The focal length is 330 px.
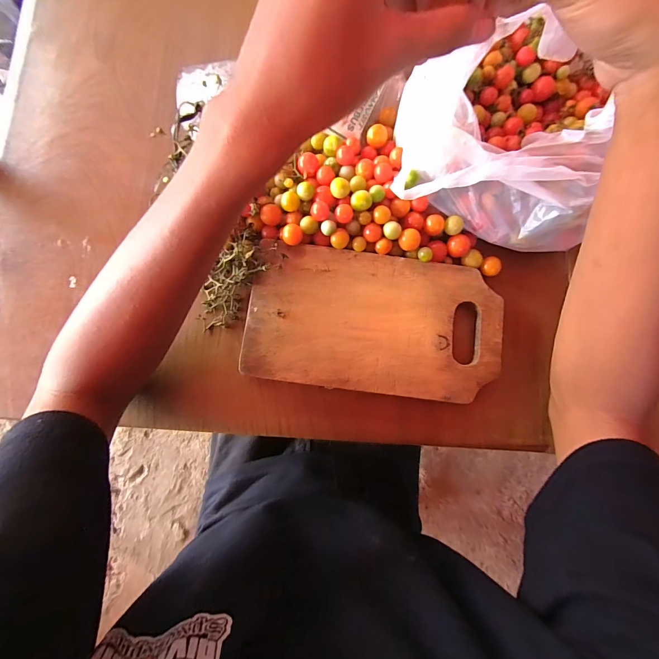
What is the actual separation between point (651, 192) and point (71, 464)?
0.37 m

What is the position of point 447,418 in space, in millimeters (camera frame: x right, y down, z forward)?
(114, 86, 318)

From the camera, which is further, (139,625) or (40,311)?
(40,311)

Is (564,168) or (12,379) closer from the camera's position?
(564,168)

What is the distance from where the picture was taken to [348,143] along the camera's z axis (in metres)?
0.33

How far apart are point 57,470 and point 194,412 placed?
4.90 inches

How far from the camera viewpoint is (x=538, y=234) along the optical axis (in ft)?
0.99

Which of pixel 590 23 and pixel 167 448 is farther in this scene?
pixel 167 448

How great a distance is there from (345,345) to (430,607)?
0.683ft

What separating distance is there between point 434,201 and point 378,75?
18.5cm

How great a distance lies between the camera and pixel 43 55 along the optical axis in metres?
0.35

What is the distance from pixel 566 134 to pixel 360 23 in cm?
24.2

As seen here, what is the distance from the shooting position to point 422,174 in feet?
1.02

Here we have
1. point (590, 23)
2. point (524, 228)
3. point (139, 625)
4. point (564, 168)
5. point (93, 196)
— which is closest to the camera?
point (590, 23)

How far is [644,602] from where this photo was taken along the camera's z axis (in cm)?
17.3

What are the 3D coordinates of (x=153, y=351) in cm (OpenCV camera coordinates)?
(-13.1, 1.7, 24.5)

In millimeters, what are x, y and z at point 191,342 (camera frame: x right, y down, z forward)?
(-135, 12, 320)

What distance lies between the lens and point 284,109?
0.15m

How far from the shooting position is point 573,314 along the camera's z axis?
250 millimetres

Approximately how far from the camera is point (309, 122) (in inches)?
6.18

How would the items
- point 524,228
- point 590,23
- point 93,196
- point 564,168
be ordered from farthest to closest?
point 93,196 → point 524,228 → point 564,168 → point 590,23

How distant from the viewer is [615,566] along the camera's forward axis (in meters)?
0.19
